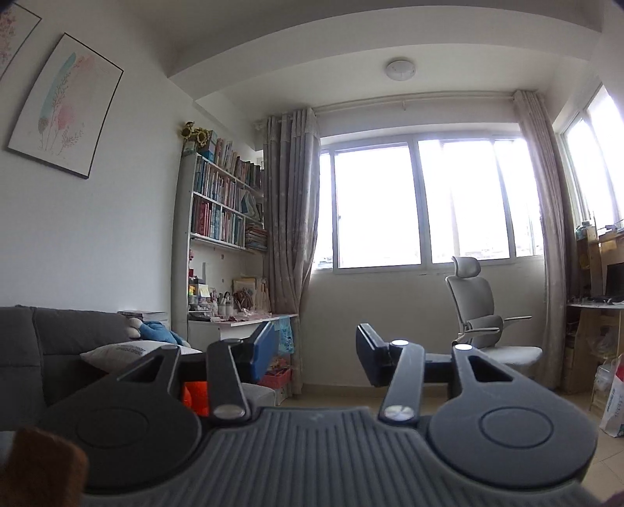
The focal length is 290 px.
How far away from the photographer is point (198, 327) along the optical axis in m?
1.351

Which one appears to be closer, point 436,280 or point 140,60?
point 140,60

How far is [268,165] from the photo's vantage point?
7.571 ft

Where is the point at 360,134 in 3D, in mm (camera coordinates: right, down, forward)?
(409, -1075, 2322)

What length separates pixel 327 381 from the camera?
2059mm

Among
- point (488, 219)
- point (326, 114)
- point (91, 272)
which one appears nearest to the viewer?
point (91, 272)

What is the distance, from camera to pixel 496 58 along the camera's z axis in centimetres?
144.5

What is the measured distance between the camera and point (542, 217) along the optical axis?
1701 mm

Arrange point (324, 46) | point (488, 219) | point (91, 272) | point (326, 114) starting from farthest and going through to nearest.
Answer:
point (326, 114), point (488, 219), point (324, 46), point (91, 272)

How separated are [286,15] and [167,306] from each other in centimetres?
183.3

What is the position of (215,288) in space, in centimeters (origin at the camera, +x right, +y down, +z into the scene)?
(-60.4, 18.1, 172.4)

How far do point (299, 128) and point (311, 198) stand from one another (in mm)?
656

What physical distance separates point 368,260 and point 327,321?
60.4 cm

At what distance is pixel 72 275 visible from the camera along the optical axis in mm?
907

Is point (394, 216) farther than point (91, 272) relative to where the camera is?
Yes

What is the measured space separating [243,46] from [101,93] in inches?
34.92

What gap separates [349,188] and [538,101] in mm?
1965

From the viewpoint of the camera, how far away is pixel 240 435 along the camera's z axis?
5.0 centimetres

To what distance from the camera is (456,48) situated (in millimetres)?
1473

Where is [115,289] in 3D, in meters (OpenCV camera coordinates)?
(-0.914, 0.139, 1.107)

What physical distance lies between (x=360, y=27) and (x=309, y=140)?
3.621ft

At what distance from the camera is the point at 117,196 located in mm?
1152

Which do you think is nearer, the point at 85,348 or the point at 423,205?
the point at 85,348
